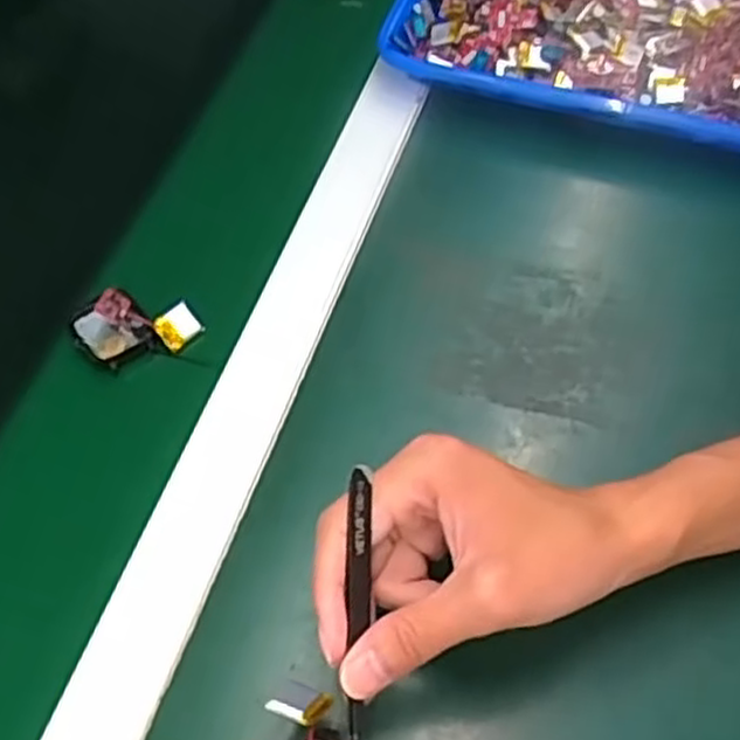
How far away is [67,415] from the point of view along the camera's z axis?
47.2cm

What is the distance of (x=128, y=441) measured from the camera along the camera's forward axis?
47.4cm

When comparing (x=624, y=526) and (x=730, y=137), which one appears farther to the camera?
(x=730, y=137)

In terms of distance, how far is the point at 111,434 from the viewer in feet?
1.55

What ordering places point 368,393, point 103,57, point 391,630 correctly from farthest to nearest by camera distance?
point 103,57
point 368,393
point 391,630

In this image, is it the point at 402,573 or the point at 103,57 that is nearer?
the point at 402,573

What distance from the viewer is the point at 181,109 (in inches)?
63.60

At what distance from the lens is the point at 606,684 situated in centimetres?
36.9

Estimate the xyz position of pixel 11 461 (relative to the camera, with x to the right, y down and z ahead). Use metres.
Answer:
(-0.189, 0.049, 0.468)

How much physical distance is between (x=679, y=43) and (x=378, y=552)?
409mm

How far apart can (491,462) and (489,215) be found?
237mm

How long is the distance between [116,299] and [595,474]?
0.27 metres

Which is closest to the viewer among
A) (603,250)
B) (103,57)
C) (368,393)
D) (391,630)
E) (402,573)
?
(391,630)

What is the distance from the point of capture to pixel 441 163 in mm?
556

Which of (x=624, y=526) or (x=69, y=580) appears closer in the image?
(x=624, y=526)

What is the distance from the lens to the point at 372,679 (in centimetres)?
31.4

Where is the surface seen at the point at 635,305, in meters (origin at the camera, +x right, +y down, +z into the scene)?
(0.149, -0.036, 0.489)

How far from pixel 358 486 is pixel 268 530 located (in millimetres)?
104

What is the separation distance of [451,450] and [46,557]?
0.831 ft

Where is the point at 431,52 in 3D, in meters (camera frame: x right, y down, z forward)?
(0.041, -0.205, 0.579)

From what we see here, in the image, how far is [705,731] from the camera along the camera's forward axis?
356mm

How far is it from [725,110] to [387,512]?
0.36m

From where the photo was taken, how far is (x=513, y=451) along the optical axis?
43.9cm
